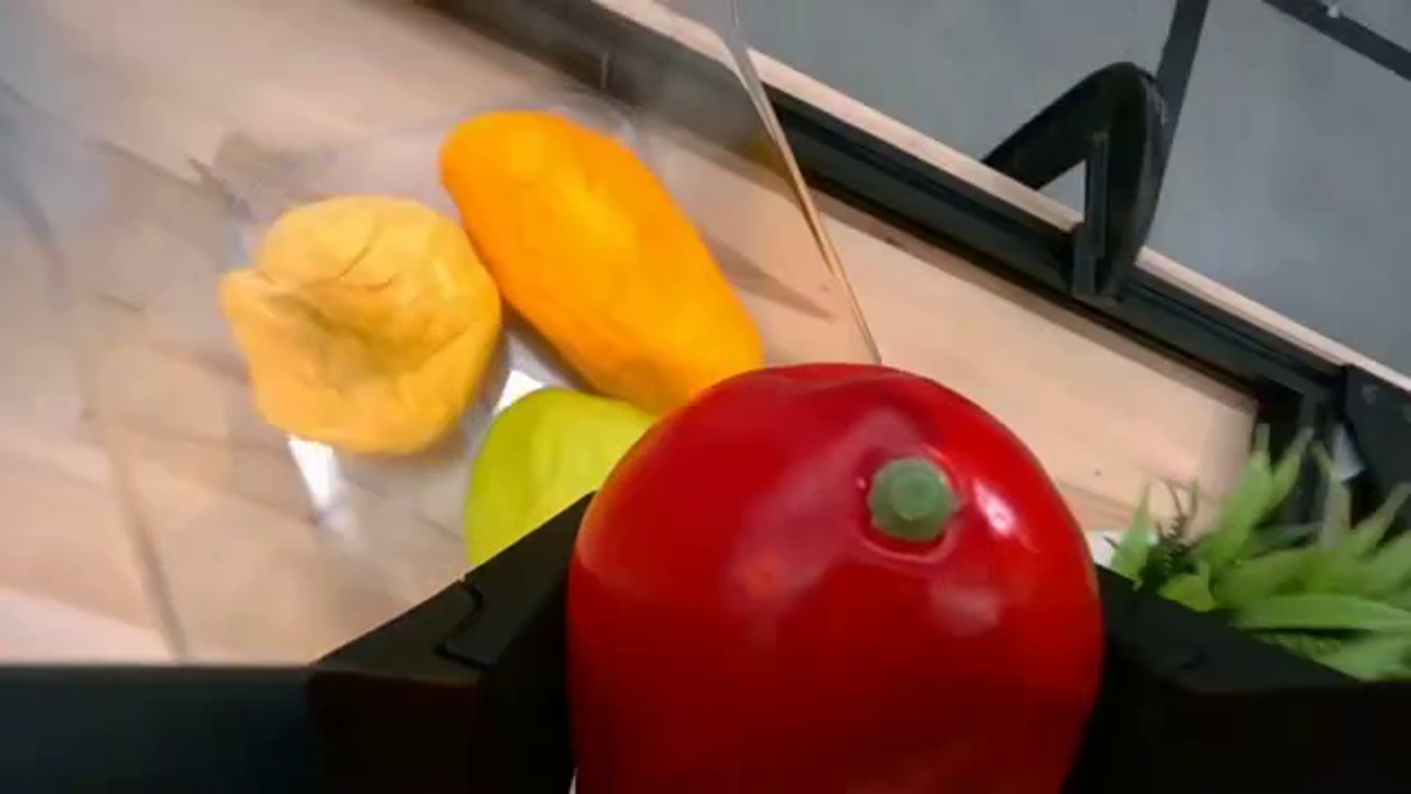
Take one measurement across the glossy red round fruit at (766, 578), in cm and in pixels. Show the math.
Real span ≈ 5.1 cm
Edges: (569, 578), (1094, 578)
Span in the image = 1094 - 569 = 525 px
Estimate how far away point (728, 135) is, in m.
0.275
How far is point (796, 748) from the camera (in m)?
0.061
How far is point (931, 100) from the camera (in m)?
1.287
